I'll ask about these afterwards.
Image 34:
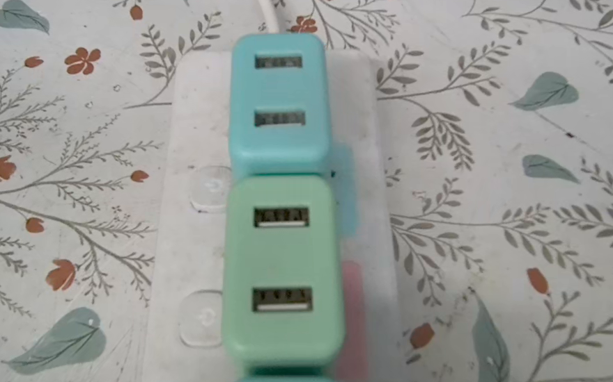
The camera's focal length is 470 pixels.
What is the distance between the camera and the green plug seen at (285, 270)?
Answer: About 10.0 centimetres.
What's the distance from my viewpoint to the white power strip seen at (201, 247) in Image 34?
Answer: About 15.0 centimetres.
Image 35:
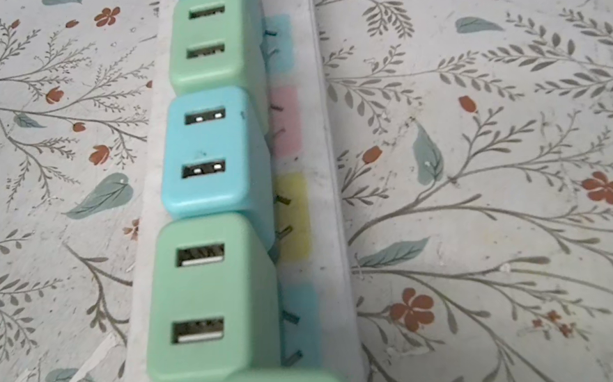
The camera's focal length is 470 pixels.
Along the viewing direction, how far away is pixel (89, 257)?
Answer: About 20.7 centimetres.
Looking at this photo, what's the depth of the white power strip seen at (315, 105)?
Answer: About 19.2 centimetres.
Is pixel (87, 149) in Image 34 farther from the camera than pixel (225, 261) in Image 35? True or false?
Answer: True.
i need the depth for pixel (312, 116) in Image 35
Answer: About 18.9 centimetres.
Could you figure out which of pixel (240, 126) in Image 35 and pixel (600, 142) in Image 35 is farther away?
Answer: Pixel (600, 142) in Image 35.
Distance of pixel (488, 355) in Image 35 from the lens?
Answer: About 16.7 centimetres.
